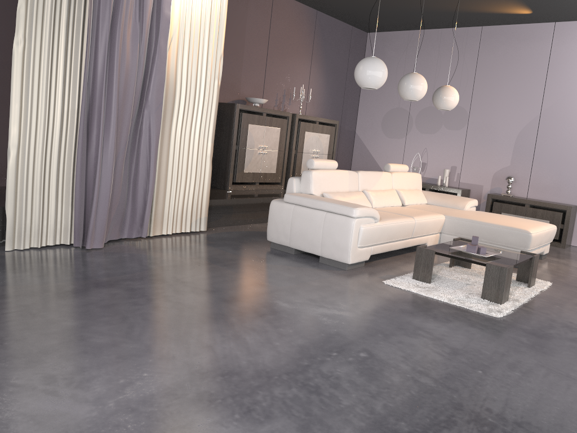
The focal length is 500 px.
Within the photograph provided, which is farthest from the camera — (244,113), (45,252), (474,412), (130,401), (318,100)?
(318,100)

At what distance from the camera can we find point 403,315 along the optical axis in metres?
3.15

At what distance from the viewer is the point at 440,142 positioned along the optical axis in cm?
793

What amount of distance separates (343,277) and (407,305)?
666mm

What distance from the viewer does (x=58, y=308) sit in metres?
2.65

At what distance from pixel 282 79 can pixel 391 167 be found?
2.30 metres

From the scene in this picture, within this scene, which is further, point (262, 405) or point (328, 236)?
point (328, 236)

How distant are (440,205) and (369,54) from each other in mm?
3722

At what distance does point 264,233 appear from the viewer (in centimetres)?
530

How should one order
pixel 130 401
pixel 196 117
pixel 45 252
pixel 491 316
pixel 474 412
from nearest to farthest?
pixel 130 401 < pixel 474 412 < pixel 491 316 < pixel 45 252 < pixel 196 117

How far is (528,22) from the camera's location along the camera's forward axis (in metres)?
7.04

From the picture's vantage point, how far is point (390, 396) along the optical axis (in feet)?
6.89

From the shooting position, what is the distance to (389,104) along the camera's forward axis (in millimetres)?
8508

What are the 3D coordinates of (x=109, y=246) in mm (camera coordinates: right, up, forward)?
(-1458, -441, 4055)

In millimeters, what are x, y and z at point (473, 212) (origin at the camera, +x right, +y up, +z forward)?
(2134, -236, 5754)

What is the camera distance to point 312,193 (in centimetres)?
463

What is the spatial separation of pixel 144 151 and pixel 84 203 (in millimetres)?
680

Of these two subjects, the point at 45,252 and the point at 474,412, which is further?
the point at 45,252

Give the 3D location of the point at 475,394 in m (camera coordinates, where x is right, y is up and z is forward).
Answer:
(0.82, -0.89, 2.20)

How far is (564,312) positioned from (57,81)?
13.4ft

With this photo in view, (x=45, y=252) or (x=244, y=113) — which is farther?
(x=244, y=113)

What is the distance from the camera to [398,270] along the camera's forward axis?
4314mm

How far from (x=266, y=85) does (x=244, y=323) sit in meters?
4.84
